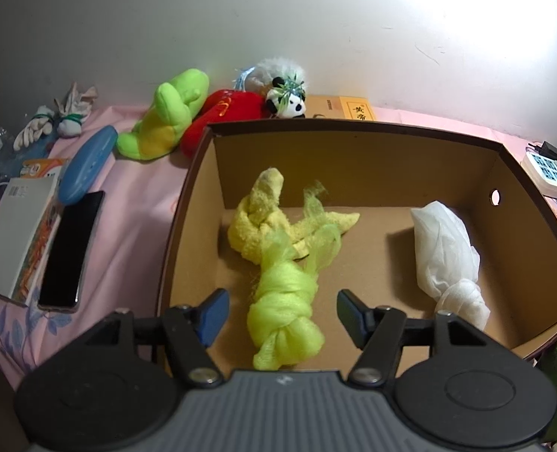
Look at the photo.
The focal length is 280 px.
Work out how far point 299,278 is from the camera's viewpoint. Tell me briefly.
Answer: The range from the camera to point 299,278 is 8.1 in.
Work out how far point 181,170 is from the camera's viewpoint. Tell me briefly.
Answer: The range from the camera to point 181,170 is 14.8 in.
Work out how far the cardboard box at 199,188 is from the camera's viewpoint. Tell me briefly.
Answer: The range from the camera to the cardboard box at 199,188 is 8.2 in.
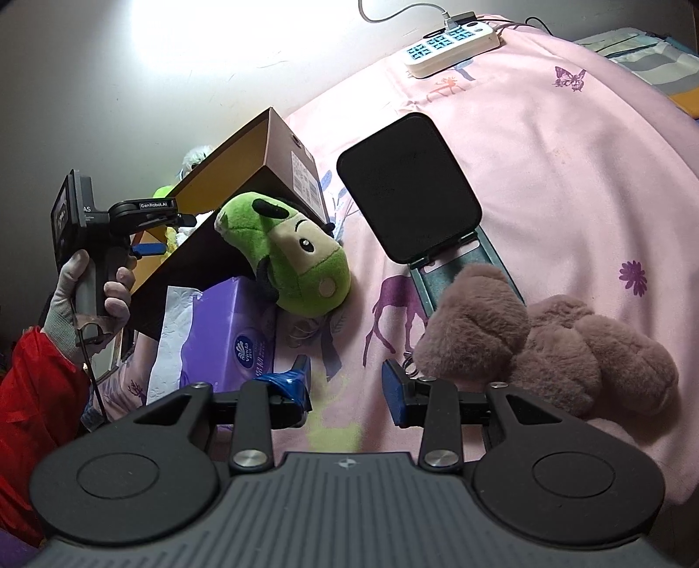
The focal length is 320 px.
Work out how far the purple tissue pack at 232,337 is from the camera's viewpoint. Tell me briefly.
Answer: The range from the camera to the purple tissue pack at 232,337 is 10.8 in.
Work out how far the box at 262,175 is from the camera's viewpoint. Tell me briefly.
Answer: The range from the camera to the box at 262,175 is 11.4 in.
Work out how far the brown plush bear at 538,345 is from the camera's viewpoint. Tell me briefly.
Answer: The range from the camera to the brown plush bear at 538,345 is 5.8 in.
